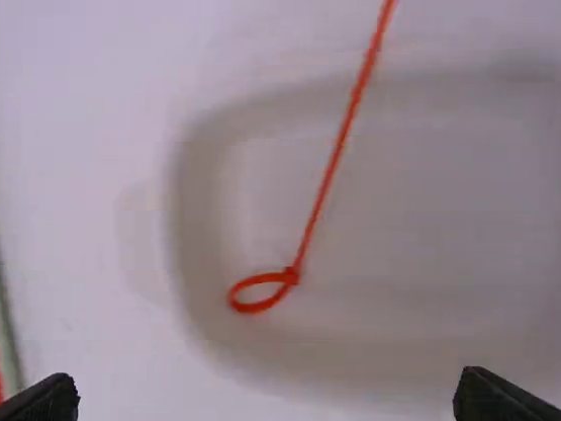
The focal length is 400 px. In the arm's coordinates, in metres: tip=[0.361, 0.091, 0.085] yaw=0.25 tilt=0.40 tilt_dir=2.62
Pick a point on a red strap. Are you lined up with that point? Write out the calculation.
Red strap: at (287, 278)
Spot straight below the gripper: (336, 275)
Offset right in the image ≈ -0.026 m
Offset up in the image ≈ -0.003 m
Image right, in the arm's axes = (cos(yaw), sin(yaw)) = (cos(0.25), sin(0.25)) = (0.969, 0.247)
Image up, in the arm's axes = (-sin(yaw), cos(yaw)) = (-0.247, 0.969)
Move = offset right × image right + offset up × image up = -0.026 × (0.969, 0.247) + (-0.003) × (-0.247, 0.969) = (-0.024, -0.009) m
New position = tip + move = (0.361, 0.091) + (-0.024, -0.009) = (0.337, 0.082) m
Distance to move = √((-0.024)² + (-0.009)²) = 0.026 m
Lined up (within 0.02 m)? 0.026 ≥ 0.02, so no
